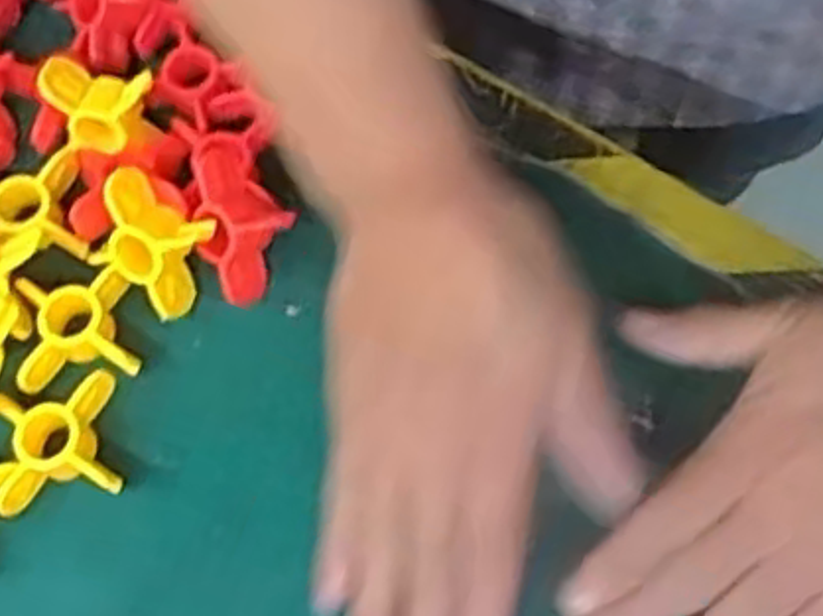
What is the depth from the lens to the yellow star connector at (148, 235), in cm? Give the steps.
Edges: (120, 167), (179, 318)
Physical span across the line of sight ≈ 6.1 cm
Span in pixels = √((179 - 120)² + (318 - 167)²) = 162 px
Focal length ≈ 1160 px
Depth = focal length × physical span / span in pixels = 1160 × 6.1 / 162 = 43.7 cm
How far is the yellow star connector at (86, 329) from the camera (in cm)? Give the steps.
Edges: (20, 366), (140, 365)
Physical span across the line of sight ≈ 4.5 cm
Span in pixels = √((140 - 20)² + (366 - 365)²) = 120 px
Depth = focal length × physical span / span in pixels = 1160 × 4.5 / 120 = 43.5 cm
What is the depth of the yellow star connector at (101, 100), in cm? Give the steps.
Edges: (36, 83), (152, 83)
Physical span across the line of sight ≈ 4.6 cm
Span in pixels = 152 - 36 = 116 px
Depth = focal length × physical span / span in pixels = 1160 × 4.6 / 116 = 46.0 cm
